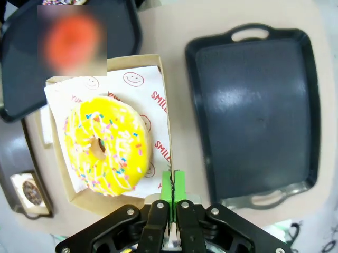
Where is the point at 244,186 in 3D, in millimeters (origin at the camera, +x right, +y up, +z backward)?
(179, -135, -421)

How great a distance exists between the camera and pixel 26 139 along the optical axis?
0.452 meters

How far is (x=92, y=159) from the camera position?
155 mm

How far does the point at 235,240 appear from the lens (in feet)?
0.258

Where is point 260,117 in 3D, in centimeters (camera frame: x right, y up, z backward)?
(19.5, 2.9, -38.0)

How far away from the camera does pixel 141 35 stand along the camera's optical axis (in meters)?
0.361

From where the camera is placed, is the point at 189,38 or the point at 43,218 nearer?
the point at 189,38

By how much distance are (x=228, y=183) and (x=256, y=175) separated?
0.069 m

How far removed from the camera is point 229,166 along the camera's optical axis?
0.412m

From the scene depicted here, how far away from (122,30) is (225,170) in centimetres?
38.5

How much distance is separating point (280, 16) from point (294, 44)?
7.3 cm

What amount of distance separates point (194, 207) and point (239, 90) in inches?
12.96

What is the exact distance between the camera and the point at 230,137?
397 mm

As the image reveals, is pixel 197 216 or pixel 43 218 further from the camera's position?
pixel 43 218

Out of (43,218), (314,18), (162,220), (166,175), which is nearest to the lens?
(162,220)

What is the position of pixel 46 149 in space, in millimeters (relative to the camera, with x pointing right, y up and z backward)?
(-352, -53, -471)

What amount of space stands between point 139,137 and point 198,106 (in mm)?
257

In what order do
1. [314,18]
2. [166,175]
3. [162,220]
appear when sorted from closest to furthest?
[162,220], [166,175], [314,18]

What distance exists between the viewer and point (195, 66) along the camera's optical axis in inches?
14.62

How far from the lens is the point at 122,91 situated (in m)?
0.139

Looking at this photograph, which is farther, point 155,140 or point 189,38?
point 189,38

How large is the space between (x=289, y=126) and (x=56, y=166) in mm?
618

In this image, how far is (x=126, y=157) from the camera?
0.461 ft
